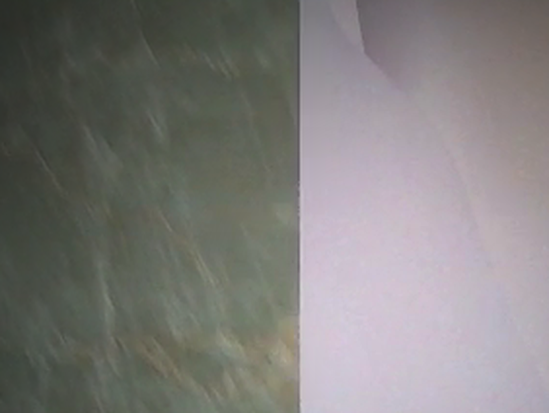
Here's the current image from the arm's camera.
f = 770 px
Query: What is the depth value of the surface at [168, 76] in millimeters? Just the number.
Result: 143
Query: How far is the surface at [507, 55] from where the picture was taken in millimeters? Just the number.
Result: 92
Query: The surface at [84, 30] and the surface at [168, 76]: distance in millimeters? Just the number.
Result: 30
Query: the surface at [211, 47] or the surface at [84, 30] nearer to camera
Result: surface at [211, 47]
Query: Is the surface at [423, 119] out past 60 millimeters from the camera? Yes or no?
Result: Yes.
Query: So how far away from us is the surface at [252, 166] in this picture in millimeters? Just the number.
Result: 128
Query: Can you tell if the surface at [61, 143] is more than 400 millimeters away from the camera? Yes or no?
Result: No.
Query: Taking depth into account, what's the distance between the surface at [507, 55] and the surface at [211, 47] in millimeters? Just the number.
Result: 57
